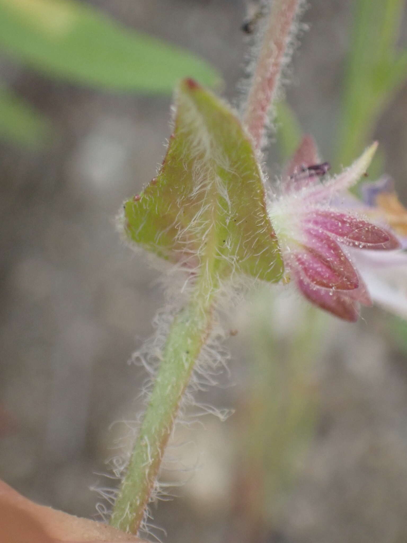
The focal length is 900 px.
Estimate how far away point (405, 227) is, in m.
0.055
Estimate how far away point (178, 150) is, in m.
0.039
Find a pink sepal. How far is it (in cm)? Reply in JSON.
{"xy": [352, 230], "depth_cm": 4.4}
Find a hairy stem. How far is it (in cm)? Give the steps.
Location: (164, 406)
Endpoints: (123, 530), (208, 271)
Apparent size = √((208 − 123)² + (530 − 271)²) = 273 px
True size ≈ 1.3 cm
Depth = focal length × true size ÷ apparent size = 900 × 1.3 ÷ 273 = 4.3 cm
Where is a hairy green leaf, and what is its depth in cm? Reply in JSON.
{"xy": [207, 195], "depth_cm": 4.2}
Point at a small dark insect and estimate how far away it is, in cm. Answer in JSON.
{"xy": [311, 171], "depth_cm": 5.0}
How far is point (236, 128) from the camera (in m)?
0.037
